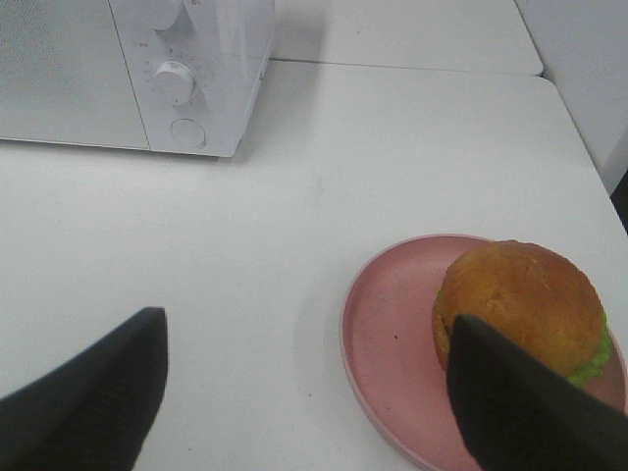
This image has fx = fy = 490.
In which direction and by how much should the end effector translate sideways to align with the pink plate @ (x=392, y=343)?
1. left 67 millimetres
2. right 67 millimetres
2

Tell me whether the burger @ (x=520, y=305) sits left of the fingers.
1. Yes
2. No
2

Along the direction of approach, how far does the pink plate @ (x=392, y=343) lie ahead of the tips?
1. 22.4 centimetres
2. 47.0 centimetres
1

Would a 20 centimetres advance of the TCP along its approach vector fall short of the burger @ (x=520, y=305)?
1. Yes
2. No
2

